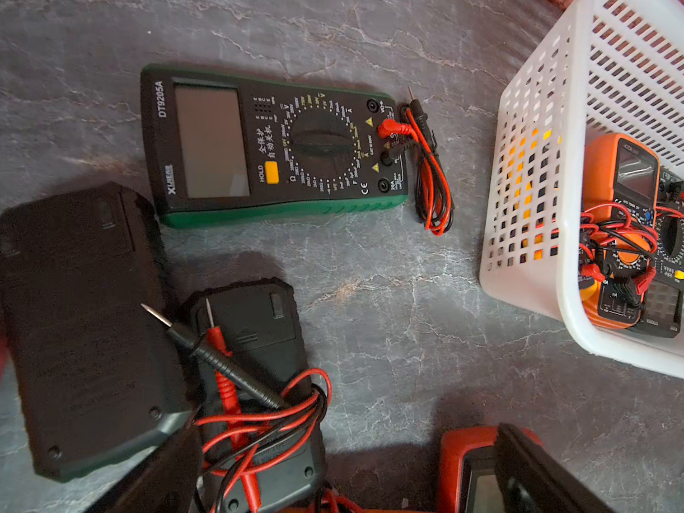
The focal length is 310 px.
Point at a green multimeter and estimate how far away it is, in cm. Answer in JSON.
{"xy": [256, 149], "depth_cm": 18.7}
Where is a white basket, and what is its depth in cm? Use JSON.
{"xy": [626, 68], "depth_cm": 27.3}
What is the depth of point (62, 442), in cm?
12.6
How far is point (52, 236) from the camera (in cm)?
13.7
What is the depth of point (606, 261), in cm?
28.3
